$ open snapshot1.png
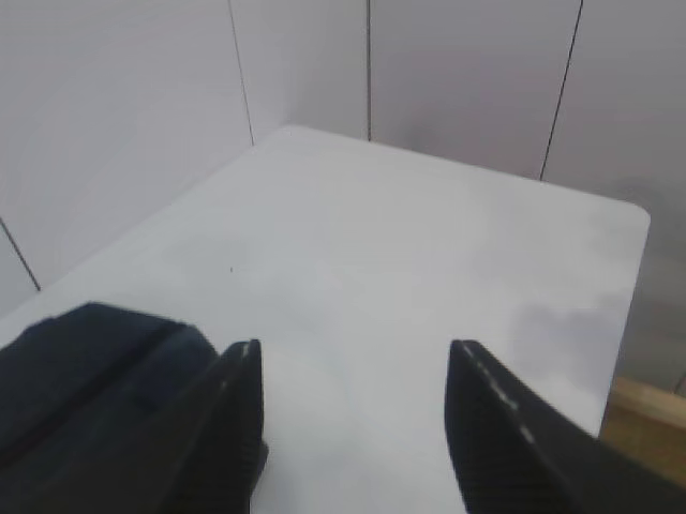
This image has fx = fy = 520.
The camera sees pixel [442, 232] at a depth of 60.9 centimeters.
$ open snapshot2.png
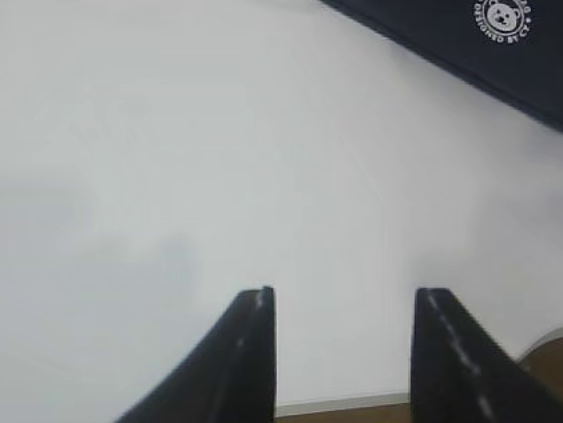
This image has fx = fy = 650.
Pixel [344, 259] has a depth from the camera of 33.9 centimeters.
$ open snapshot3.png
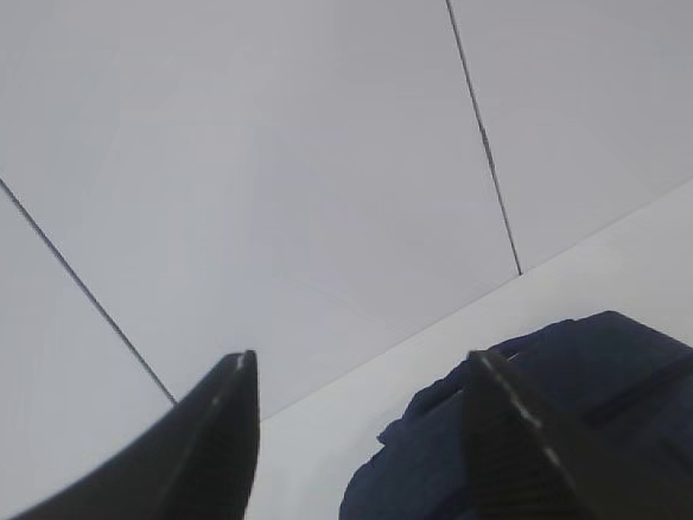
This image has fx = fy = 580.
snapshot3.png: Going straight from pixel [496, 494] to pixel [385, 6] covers 39.2 centimeters.
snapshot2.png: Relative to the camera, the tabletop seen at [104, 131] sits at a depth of 39.2 centimeters.
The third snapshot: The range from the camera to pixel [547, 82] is 49.1 centimeters.
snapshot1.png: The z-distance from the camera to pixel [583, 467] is 7.4 centimeters.
